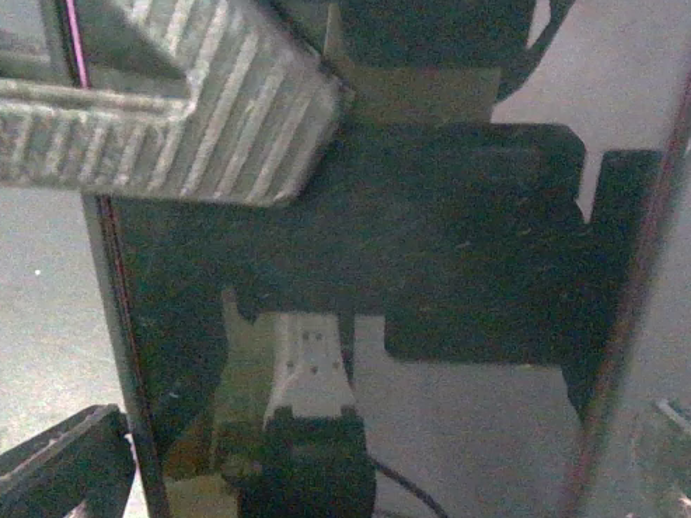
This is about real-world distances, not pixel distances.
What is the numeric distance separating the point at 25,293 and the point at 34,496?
0.917 ft

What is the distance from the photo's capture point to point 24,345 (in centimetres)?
30.1

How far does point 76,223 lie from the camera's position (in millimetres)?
330

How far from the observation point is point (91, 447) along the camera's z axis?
8.5 cm

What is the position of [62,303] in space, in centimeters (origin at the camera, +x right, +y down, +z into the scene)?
(-15.7, 2.4, 30.9)

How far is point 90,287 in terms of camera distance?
31.2 centimetres

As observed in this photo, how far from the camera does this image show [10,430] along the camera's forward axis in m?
0.283

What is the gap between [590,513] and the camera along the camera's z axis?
0.249 metres

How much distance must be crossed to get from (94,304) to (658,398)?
300 mm

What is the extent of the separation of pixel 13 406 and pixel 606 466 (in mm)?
296

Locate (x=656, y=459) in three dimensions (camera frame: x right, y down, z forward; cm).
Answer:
(5.0, 3.3, 8.7)

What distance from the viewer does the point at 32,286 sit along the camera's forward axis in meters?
0.315

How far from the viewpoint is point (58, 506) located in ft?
0.251

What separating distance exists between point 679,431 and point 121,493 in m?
0.091

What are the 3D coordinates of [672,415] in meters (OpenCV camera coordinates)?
(0.052, 0.025, 0.085)

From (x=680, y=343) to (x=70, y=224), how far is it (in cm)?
34.7

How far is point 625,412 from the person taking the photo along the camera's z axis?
0.871 feet
